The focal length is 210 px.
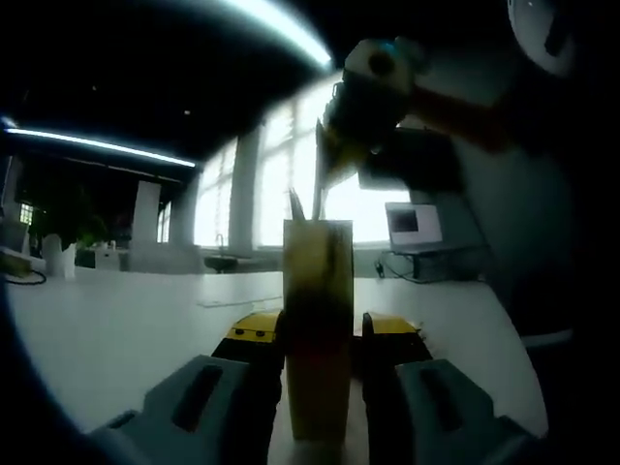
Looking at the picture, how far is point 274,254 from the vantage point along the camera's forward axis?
2.198 metres

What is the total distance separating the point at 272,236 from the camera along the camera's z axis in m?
2.291

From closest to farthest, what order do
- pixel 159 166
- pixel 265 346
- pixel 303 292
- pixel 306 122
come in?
1. pixel 265 346
2. pixel 303 292
3. pixel 306 122
4. pixel 159 166

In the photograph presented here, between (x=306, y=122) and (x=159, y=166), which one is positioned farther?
(x=159, y=166)

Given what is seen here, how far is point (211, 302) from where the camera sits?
458 mm

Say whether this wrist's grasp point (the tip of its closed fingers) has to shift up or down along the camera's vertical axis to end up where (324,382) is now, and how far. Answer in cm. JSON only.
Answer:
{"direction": "down", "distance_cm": 3.8}

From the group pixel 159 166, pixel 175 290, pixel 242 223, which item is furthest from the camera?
pixel 159 166

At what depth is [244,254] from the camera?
2.561 m

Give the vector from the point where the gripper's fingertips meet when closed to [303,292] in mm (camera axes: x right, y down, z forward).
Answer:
(-3, -18, -22)

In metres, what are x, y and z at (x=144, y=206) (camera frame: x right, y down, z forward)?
(-4.642, -0.611, 4.164)

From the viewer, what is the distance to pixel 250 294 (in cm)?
60.4

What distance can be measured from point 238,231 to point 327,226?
2.868 meters

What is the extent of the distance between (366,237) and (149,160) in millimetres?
4901

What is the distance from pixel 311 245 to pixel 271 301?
0.490m

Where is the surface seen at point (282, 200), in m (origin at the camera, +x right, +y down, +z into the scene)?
(-0.368, -0.331, 2.303)

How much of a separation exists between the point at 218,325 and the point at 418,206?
1.187 m

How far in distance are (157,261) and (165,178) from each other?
200.80 inches

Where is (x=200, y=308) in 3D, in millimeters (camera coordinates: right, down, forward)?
(-266, 184, 398)

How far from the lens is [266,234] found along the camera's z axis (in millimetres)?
2361

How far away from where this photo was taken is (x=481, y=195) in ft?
3.157

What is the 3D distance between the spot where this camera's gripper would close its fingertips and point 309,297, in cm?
2.7

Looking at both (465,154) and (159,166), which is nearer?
(465,154)

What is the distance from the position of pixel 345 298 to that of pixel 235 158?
3679mm

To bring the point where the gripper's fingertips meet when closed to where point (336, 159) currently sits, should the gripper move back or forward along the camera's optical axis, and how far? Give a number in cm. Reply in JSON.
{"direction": "forward", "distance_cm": 6.1}

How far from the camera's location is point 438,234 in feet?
3.599

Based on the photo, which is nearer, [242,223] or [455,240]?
[455,240]

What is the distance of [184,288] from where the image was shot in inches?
22.95
